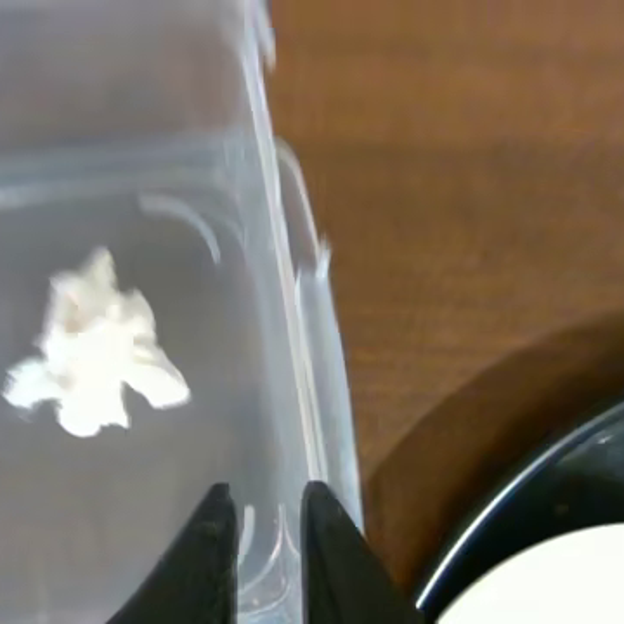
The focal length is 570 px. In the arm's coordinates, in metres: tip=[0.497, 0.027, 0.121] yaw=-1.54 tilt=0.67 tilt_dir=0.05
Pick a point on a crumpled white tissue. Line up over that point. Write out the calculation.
Crumpled white tissue: at (96, 347)
Going straight down, the gripper lands at: (276, 472)
Error right in the image: about -0.070 m
Error up in the image: about 0.045 m
Image right, in the arm's axes = (cos(yaw), sin(yaw)) = (cos(-1.54), sin(-1.54)) = (0.031, -1.000)
Image up, in the arm's axes = (-sin(yaw), cos(yaw)) = (1.000, 0.031)
Move = error right * image right + error up * image up = -0.070 * (0.031, -1.000) + 0.045 * (1.000, 0.031) = (0.043, 0.071) m
Target = tip + move = (0.497, 0.027) + (0.043, 0.071) = (0.540, 0.098) m
Distance to move = sqrt(0.043^2 + 0.071^2) = 0.083 m
Already lined up (within 0.02 m)? 0.083 >= 0.02, so no
